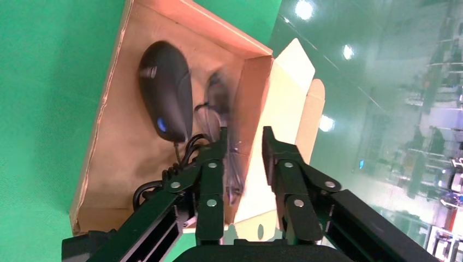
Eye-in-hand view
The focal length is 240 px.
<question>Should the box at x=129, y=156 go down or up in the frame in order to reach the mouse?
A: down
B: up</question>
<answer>B</answer>
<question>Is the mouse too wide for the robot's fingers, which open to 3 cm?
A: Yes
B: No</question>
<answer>A</answer>
